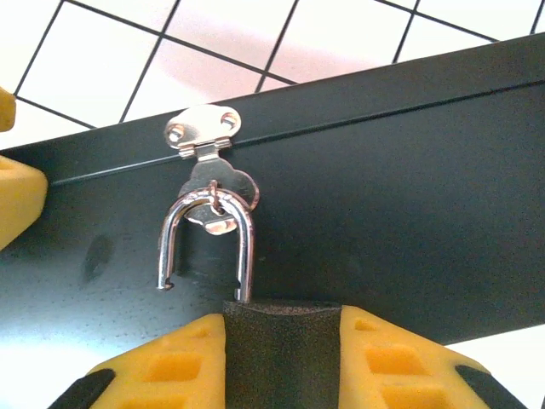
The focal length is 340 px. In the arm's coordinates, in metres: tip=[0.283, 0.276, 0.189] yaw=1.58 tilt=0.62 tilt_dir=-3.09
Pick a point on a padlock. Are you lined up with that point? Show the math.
Padlock: at (277, 317)
Where the gripper would land if it went straight down: (279, 332)
Gap right in the image ~ -0.001 m
Gap up in the image ~ 0.006 m
Image right, in the arm's axes = (cos(yaw), sin(yaw)) = (cos(1.58), sin(1.58)) = (-0.009, 1.000)
Image up, in the arm's axes = (-sin(yaw), cos(yaw)) = (-1.000, -0.009)
Move = gap right * image right + gap up * image up = -0.001 * (-0.009, 1.000) + 0.006 * (-1.000, -0.009) = (-0.006, -0.001) m
Target = tip + move = (0.283, 0.276) + (-0.006, -0.001) = (0.277, 0.275) m
Distance to move = sqrt((-0.006)**2 + (-0.001)**2) = 0.006 m
Lined up (within 0.02 m)? 0.006 < 0.02, so yes
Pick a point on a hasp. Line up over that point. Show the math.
Hasp: at (203, 128)
Where the gripper would land if it went straight down: (279, 332)
Gap right in the image ~ -0.021 m
Gap up in the image ~ 0.058 m
Image right, in the arm's axes = (cos(yaw), sin(yaw)) = (cos(1.58), sin(1.58)) = (-0.009, 1.000)
Image up, in the arm's axes = (-sin(yaw), cos(yaw)) = (-1.000, -0.009)
Move = gap right * image right + gap up * image up = -0.021 * (-0.009, 1.000) + 0.058 * (-1.000, -0.009) = (-0.058, -0.022) m
Target = tip + move = (0.283, 0.276) + (-0.058, -0.022) = (0.225, 0.254) m
Distance to move = sqrt((-0.058)**2 + (-0.022)**2) = 0.062 m
Lined up before the move (within 0.02 m)? 0.062 >= 0.02, so no
